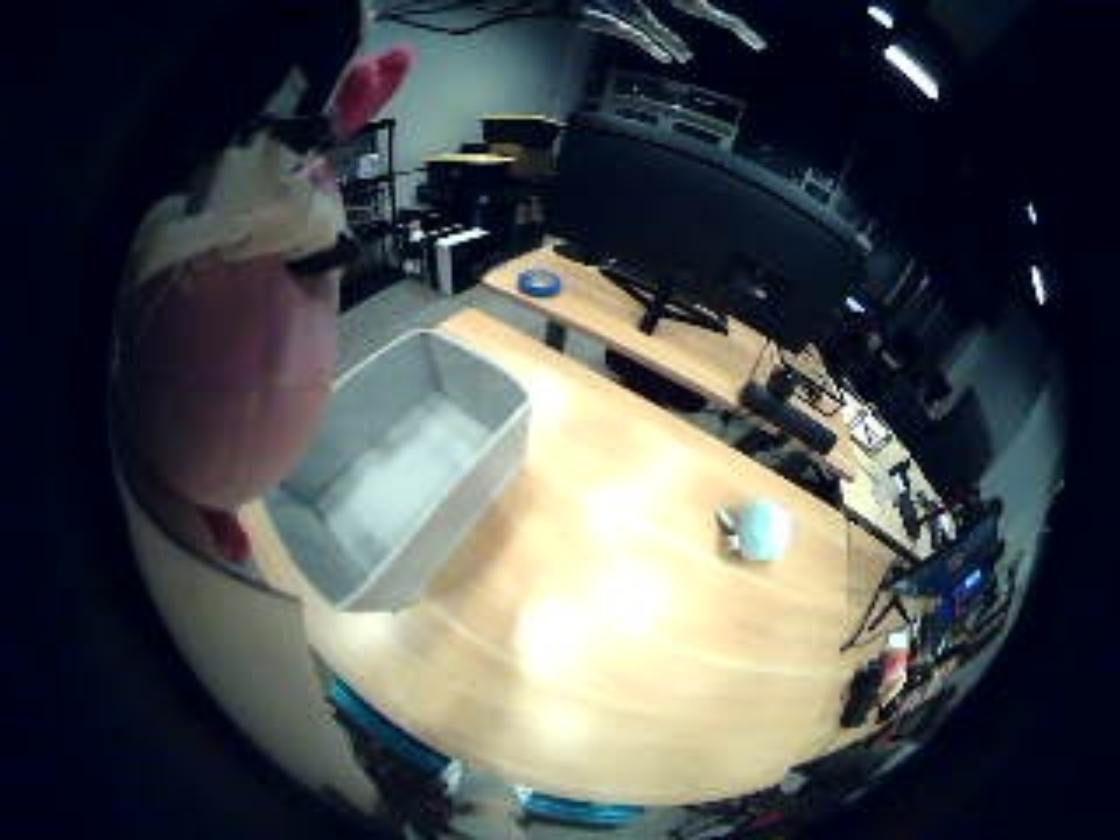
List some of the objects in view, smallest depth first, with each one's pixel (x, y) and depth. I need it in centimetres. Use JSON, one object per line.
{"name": "light blue ball", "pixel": [764, 530], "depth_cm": 35.0}
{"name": "gray plastic bin", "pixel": [421, 435], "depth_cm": 42.3}
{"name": "large black monitor", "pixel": [691, 222], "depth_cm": 52.7}
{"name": "blue tape roll", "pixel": [530, 281], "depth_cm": 67.5}

